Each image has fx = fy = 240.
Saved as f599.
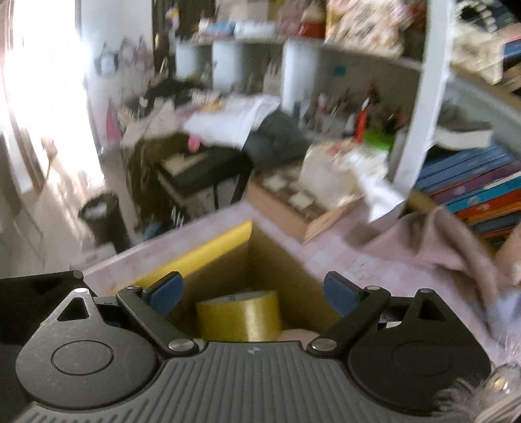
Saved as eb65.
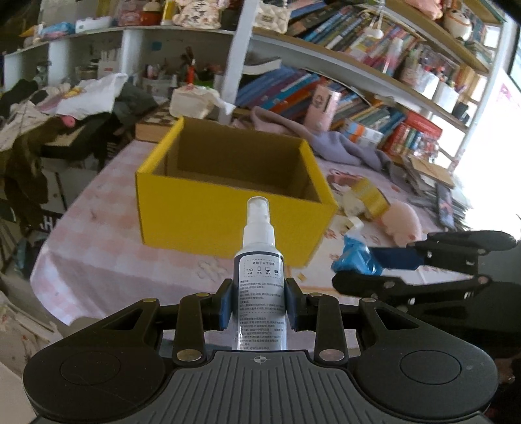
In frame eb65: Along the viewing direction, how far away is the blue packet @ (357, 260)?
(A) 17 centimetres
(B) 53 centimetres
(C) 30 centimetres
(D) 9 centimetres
A

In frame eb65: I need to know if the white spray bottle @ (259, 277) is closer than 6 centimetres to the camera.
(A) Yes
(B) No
B

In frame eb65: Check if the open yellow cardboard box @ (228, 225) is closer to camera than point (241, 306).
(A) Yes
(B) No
B

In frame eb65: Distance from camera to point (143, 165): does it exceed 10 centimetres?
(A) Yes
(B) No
A

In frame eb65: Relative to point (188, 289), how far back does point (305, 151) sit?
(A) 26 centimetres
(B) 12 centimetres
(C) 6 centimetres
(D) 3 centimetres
B

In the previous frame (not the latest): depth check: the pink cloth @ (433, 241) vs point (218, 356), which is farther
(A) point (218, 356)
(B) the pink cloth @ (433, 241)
B

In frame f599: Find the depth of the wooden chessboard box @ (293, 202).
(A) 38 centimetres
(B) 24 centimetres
A

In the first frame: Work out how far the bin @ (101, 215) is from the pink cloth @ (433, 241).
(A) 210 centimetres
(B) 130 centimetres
B

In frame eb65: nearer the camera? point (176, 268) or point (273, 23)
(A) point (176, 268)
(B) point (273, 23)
A

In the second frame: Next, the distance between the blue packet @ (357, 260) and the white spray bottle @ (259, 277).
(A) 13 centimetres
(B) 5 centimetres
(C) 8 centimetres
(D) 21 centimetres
C

